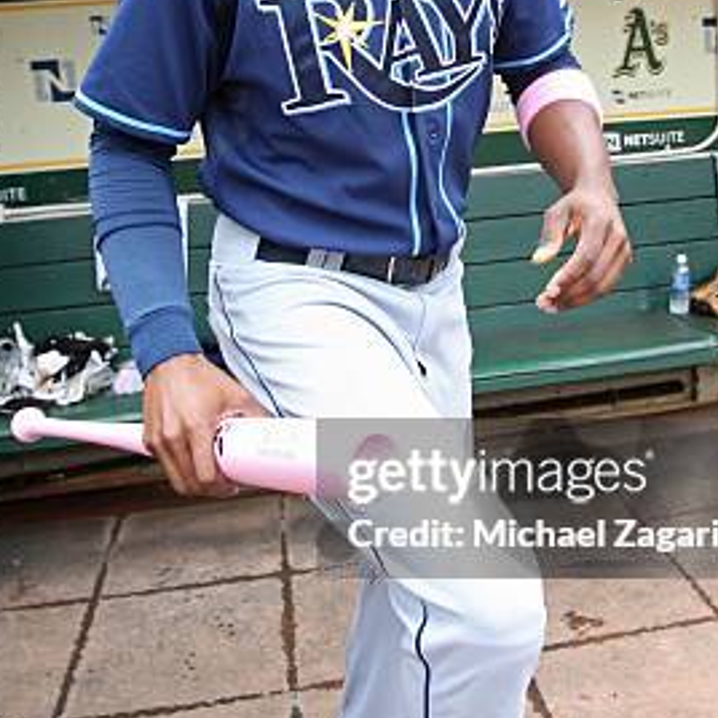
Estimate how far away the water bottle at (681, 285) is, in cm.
417.2
